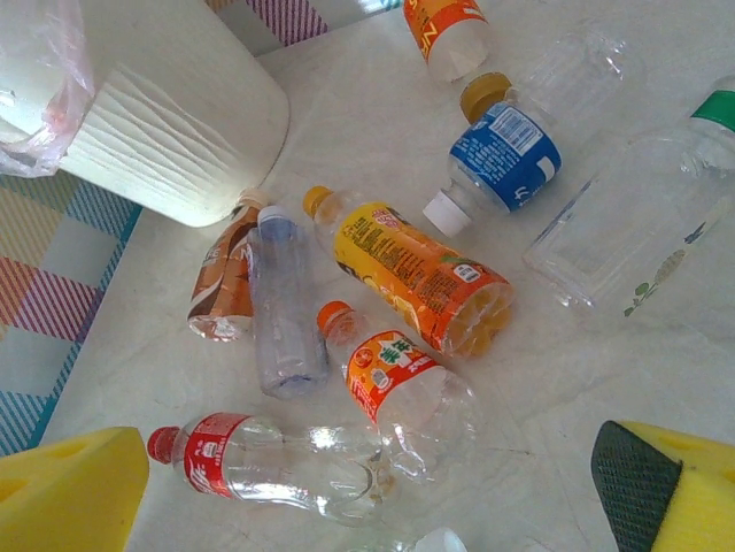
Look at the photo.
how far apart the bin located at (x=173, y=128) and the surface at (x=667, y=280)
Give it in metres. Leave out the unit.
0.420

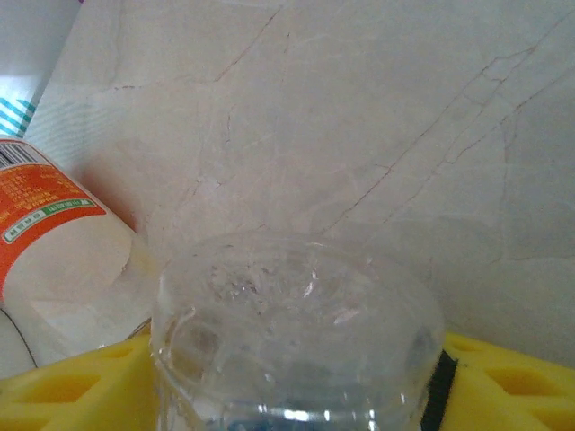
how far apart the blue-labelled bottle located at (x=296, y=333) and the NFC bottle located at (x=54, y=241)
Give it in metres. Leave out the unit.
0.117

